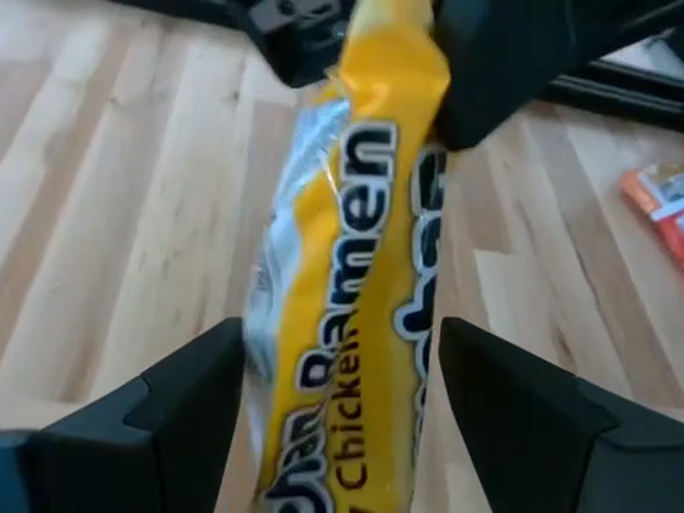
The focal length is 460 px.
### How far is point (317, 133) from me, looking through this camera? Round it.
8 cm

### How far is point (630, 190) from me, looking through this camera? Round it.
41 cm

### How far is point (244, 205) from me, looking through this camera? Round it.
30 cm

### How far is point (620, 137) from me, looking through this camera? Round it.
48 cm

